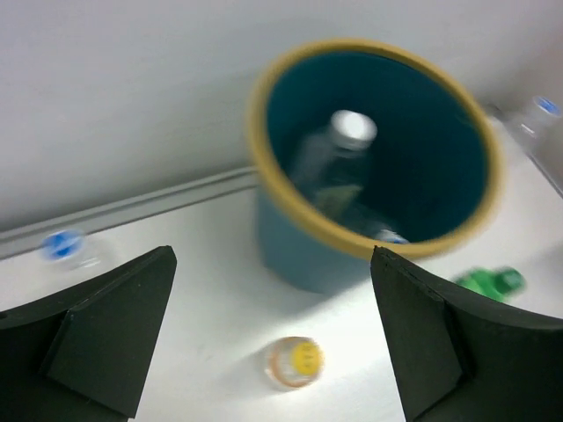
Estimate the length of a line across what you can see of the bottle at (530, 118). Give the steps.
Real span: about 4.7 cm
Endpoints: (522, 110), (545, 133)
Span in the image = sqrt((545 - 522)^2 + (133 - 110)^2) = 33 px
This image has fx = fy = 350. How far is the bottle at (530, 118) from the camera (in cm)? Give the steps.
Distance from the camera = focal length * real span / span in the image = 350 * 4.7 / 33 = 49.8 cm
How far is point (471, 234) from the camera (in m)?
0.289
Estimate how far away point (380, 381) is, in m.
0.483
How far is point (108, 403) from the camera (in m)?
0.096
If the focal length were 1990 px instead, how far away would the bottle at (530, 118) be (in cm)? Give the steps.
Distance from the camera = focal length * real span / span in the image = 1990 * 4.7 / 33 = 283.4 cm
